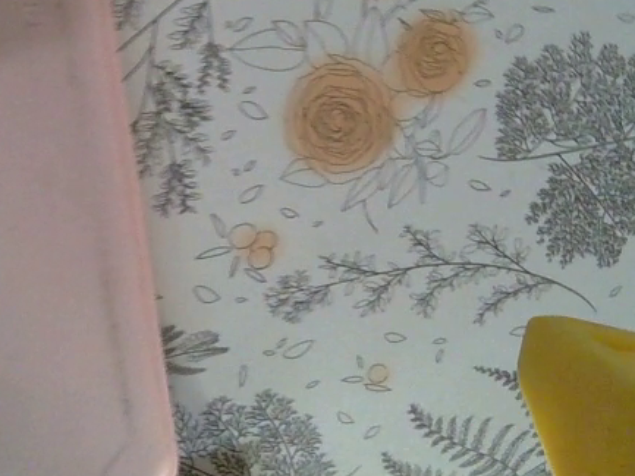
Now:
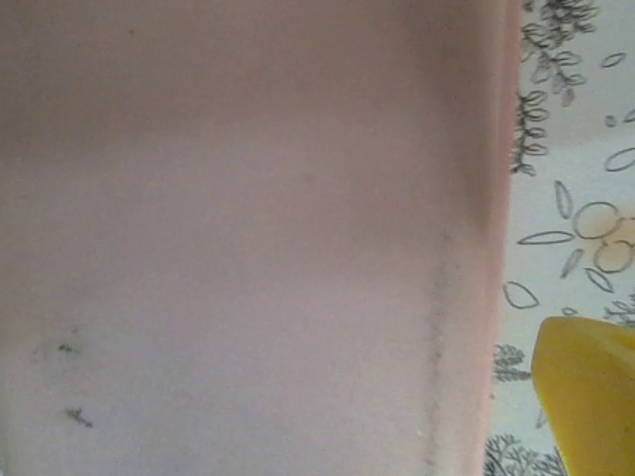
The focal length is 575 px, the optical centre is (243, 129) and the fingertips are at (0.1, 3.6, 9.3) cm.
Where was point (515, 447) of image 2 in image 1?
[229, 404]
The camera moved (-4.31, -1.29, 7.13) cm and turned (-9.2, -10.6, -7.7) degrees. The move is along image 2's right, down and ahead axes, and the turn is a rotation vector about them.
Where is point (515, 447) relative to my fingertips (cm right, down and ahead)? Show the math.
Match in image 1: (229, 404)
Lens distortion: small
With the camera's turn undone = (229, 404) rotated by (9.2, 10.6, 7.7) degrees = (305, 302)
Shift in x = 305 − 515 = -210 px
Pixels from centre = 305 − 243 = 62 px
Depth = (focal length × move right − pixels from centre × move ahead) / shift = (575 × (-4.31) − 62 × 7.13) / (-210) = (-2478.25 − 442.06) / (-210) = -2920.31 / (-210) = 13.9 cm
Right of the camera ≈ 6.7 cm
Down from the camera ≈ 7.8 cm
From the fingertips = (right, down, depth) − fingertips = (6.7, 7.8, 13.9) − (0.1, 3.6, 9.3) = (6.6, 4.2, 4.6) cm
Between the fingers? no
